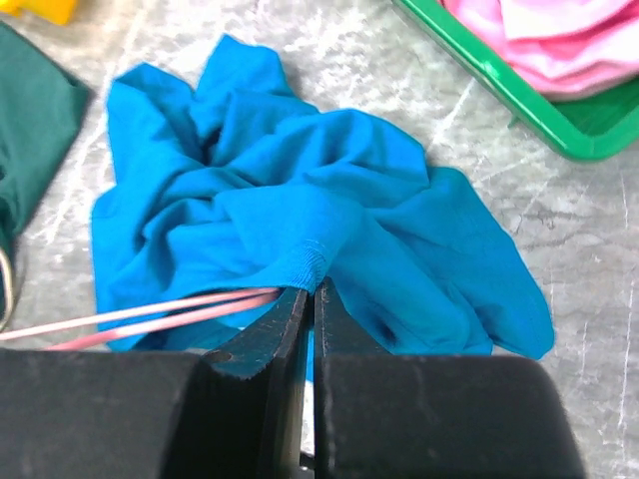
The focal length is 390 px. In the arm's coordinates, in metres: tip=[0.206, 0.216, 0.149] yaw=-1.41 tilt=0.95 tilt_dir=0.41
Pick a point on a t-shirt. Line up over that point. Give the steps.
T-shirt: at (311, 262)
Going straight down, the gripper lands at: (385, 268)
Gap right in the image ≈ 0.003 m
Gap up in the image ≈ 0.009 m
Image right, in the arm's axes = (cos(yaw), sin(yaw)) = (cos(-1.41), sin(-1.41)) = (0.160, -0.987)
Image up, in the arm's axes = (-sin(yaw), cos(yaw)) = (0.987, 0.160)
Move = gap right × image right + gap up × image up = 0.003 × (0.160, -0.987) + 0.009 × (0.987, 0.160) = (0.009, -0.002) m
New position = tip + move = (0.206, 0.216) + (0.009, -0.002) = (0.215, 0.214) m
Length of the move = √(0.009² + (-0.002)²) = 0.009 m
Lined up before the move (within 0.02 m)? 0.009 < 0.02, so yes
